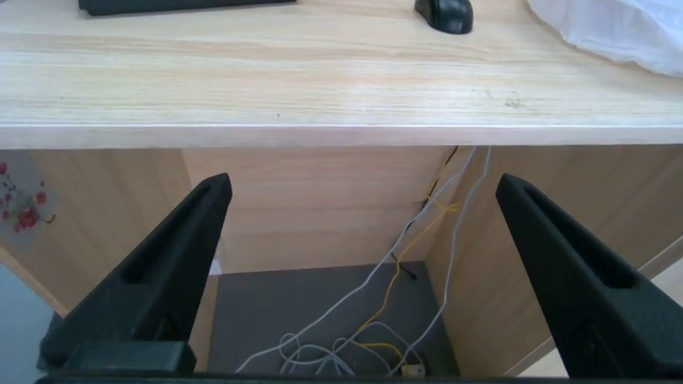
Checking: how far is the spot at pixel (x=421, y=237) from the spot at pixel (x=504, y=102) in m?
0.991 m
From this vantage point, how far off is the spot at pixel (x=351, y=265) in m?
1.299 m
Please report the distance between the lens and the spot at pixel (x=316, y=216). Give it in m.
1.073 m
